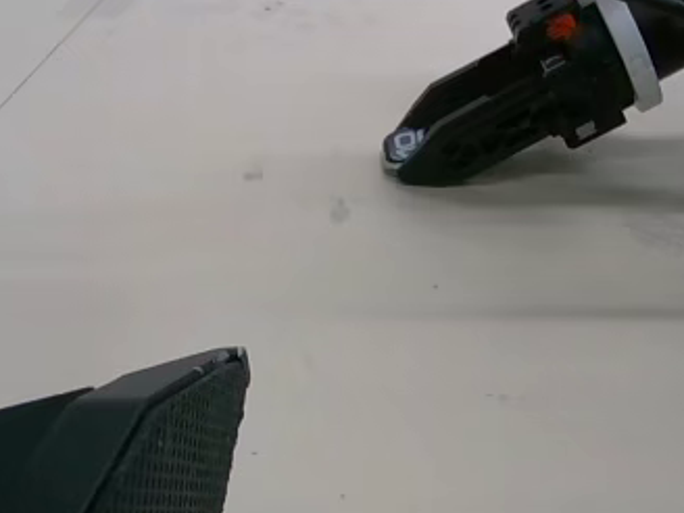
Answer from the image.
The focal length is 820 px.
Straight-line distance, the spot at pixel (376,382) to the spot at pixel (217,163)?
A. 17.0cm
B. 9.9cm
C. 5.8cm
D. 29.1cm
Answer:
A
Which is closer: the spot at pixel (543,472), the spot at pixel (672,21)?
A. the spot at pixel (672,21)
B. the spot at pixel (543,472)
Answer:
B
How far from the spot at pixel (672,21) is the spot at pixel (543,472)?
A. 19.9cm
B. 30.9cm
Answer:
A
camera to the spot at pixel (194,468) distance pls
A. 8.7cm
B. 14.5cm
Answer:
A
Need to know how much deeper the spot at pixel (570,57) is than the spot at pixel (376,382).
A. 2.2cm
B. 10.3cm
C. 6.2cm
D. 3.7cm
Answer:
C
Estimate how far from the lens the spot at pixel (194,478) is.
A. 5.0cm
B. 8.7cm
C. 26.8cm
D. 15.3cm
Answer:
B
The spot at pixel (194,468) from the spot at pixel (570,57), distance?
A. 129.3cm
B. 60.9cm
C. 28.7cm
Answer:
C
